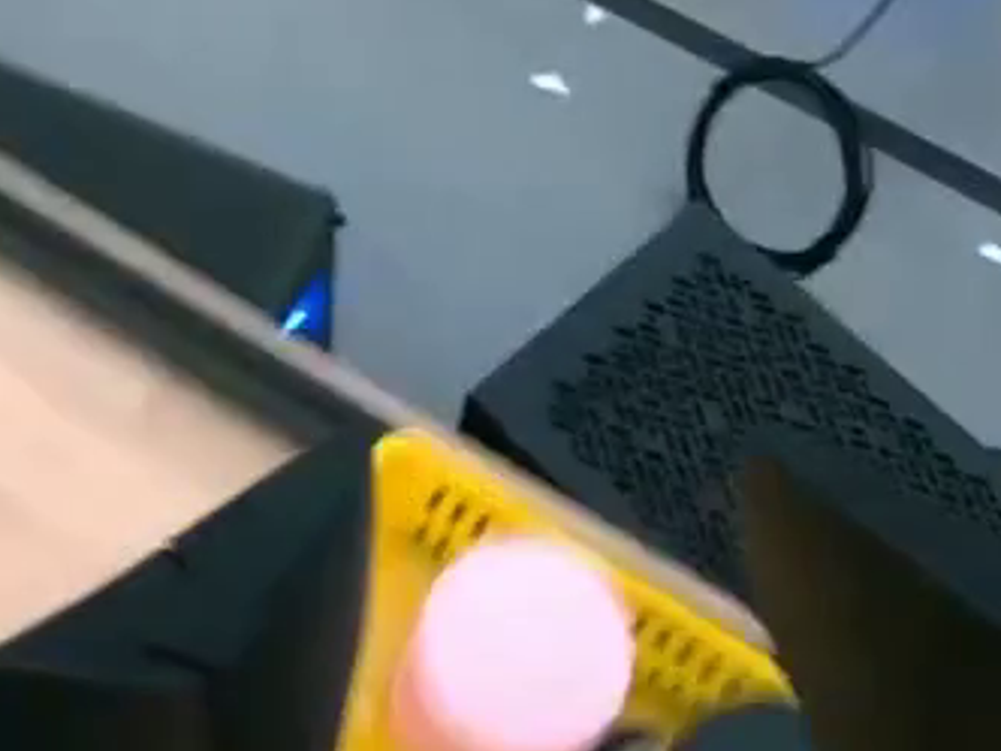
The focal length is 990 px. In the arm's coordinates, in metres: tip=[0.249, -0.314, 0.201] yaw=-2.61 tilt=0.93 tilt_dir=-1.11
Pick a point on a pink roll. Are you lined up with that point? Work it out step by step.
Pink roll: pixel (523, 646)
Where the gripper would land if lowered straight down: (467, 661)
Error right in the image ≈ 0.011 m
Error up in the image ≈ 0.003 m
Image right, in the arm's axes = (cos(yaw), sin(yaw)) = (cos(-2.61), sin(-2.61)) = (-0.862, -0.507)
Image up, in the arm's axes = (-sin(yaw), cos(yaw)) = (0.507, -0.862)
Move = error right · image right + error up · image up = 0.011 · (-0.862, -0.507) + 0.003 · (0.507, -0.862) = (-0.008, -0.008) m
Goal = tip + move = (0.249, -0.314) + (-0.008, -0.008) = (0.241, -0.322) m
Length of the move = √((-0.008)² + (-0.008)²) = 0.011 m
Lined up (within 0.02 m)? 0.011 < 0.02, so yes
